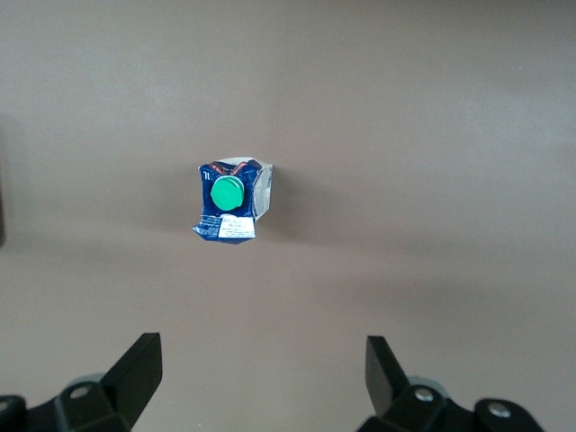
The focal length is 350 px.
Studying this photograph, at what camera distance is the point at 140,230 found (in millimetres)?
548

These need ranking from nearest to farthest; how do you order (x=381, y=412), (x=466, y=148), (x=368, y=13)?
(x=381, y=412) → (x=368, y=13) → (x=466, y=148)

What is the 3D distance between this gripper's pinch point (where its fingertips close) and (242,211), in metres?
0.20

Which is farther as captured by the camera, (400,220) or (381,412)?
(400,220)

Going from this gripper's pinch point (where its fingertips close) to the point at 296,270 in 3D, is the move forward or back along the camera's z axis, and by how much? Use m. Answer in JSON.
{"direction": "forward", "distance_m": 0.395}

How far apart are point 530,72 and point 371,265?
0.37 meters

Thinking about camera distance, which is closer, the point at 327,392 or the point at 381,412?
the point at 381,412

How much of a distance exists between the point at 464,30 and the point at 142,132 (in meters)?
0.49

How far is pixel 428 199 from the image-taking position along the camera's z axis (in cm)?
53.6

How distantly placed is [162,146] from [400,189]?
0.37 m

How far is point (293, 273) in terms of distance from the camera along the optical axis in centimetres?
55.9

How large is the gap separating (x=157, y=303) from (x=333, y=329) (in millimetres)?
294

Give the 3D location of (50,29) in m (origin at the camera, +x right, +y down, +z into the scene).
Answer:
(-0.343, -0.269, 0.494)

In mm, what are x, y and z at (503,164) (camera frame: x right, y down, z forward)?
(325, -81, 526)

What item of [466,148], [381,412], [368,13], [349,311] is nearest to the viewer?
[381,412]

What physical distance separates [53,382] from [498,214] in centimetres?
79.3

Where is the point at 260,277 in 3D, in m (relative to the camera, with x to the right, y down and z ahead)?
(-0.048, 0.097, 0.561)

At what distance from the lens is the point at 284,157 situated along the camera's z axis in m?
0.53

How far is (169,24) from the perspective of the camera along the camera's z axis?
0.49m

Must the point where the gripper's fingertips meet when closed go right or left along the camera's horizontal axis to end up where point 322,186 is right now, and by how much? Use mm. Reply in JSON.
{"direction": "right", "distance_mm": 60}

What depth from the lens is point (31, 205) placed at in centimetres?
54.1

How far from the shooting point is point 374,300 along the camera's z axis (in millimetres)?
567

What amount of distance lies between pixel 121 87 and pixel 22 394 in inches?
21.75

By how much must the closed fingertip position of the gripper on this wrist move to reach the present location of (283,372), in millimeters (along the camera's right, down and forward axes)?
(0, 204, 427)

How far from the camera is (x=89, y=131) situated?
20.49 inches

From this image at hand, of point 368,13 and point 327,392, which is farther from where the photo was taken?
point 327,392

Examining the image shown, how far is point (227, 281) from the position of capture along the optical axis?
0.56m
